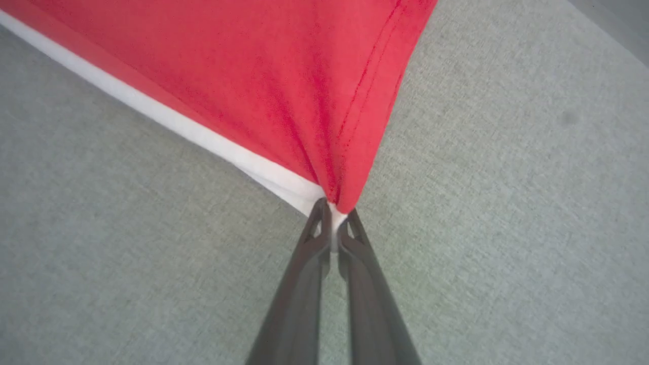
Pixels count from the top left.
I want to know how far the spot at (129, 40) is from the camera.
Roughly 11.6cm.

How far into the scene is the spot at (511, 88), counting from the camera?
Roughly 14.5cm.

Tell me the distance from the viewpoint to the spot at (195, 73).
Roughly 11.7cm.

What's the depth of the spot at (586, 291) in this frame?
Roughly 13.1cm.

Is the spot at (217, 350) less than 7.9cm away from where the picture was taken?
No.

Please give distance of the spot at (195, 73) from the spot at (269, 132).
Roughly 4.5cm.

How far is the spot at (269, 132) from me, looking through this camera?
Roughly 11.6cm.

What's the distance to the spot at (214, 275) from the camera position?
Roughly 11.5cm.

